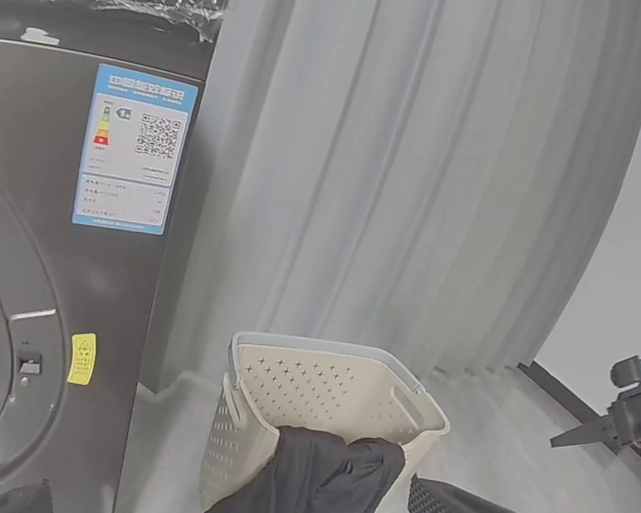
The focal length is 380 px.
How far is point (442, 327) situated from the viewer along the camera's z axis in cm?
141.0

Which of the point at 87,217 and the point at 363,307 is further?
the point at 363,307

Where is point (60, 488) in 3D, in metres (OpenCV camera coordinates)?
(-0.279, 0.262, 0.313)

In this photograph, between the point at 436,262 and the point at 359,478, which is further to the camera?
the point at 436,262

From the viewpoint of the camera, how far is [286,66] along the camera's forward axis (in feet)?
2.686

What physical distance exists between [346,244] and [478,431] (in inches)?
35.91

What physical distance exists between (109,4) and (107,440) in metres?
0.379

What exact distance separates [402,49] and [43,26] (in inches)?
34.78

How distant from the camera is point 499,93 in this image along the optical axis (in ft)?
3.563

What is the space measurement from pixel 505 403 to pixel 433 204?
1066mm

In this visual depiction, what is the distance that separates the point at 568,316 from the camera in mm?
1869

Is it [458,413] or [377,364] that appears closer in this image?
[377,364]

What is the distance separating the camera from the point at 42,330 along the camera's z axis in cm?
24.9

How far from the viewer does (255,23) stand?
66.8 centimetres

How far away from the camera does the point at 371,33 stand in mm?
840

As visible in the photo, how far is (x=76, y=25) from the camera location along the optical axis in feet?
0.602

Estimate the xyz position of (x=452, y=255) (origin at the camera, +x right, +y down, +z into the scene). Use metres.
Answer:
(0.416, -0.009, 1.221)

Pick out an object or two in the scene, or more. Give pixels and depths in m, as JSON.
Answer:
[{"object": "laundry basket", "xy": [343, 387], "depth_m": 0.824}]
